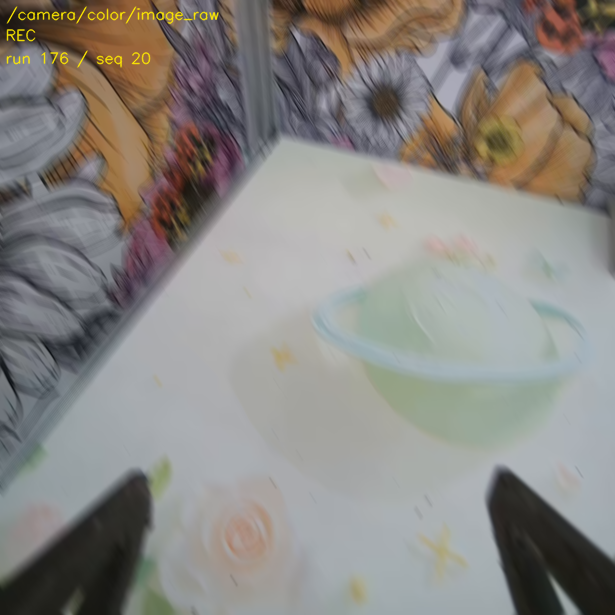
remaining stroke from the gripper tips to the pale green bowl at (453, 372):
192 mm
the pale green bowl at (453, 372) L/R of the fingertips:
Right
